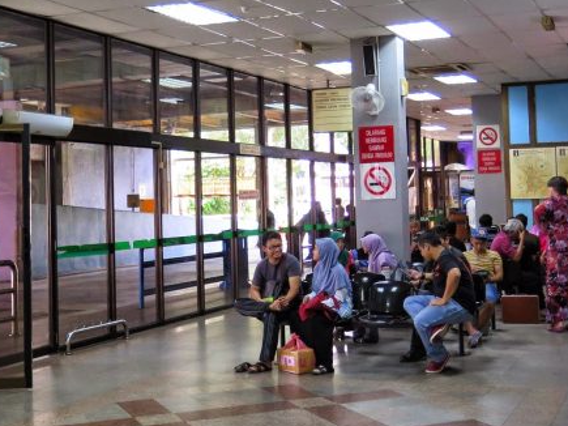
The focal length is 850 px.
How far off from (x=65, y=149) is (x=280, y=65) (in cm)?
353

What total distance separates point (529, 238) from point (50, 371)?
17.0 feet

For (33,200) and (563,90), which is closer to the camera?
(33,200)

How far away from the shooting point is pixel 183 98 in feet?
35.0

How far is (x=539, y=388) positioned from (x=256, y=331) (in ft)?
12.2

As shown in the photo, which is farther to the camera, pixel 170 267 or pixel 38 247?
pixel 38 247

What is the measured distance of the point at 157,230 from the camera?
1006 centimetres

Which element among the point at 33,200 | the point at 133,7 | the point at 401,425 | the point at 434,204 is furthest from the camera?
the point at 434,204

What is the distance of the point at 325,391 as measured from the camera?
622 centimetres

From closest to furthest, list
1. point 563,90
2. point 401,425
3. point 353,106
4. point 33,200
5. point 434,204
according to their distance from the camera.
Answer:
point 401,425
point 353,106
point 33,200
point 563,90
point 434,204

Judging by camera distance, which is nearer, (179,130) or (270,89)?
(179,130)

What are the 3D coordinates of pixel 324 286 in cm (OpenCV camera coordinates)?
(34, 62, 730)

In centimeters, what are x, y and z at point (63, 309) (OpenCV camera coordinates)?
(-289, 124, 1123)

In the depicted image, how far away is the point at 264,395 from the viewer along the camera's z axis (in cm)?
617

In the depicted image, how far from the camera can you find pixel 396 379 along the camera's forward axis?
258 inches

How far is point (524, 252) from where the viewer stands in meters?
9.43

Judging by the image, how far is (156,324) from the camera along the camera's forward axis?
9.89m

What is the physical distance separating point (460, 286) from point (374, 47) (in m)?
3.72

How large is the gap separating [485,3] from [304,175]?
20.1ft

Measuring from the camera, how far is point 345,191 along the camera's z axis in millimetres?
15681

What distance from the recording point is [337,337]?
27.4 feet

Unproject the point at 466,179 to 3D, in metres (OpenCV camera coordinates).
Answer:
(6.17, -1.14, 28.89)

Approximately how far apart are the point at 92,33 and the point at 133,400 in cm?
447
